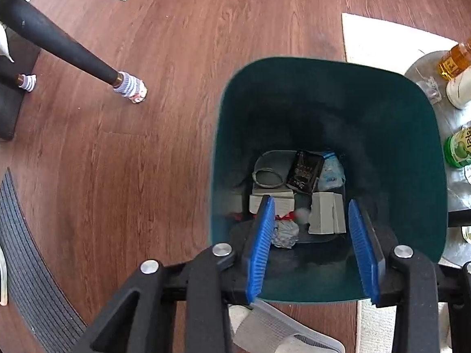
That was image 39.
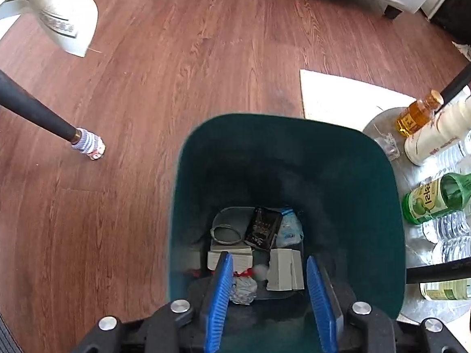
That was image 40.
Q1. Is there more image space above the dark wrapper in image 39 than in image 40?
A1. no

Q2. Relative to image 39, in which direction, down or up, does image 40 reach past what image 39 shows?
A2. up

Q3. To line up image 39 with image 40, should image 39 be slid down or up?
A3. down

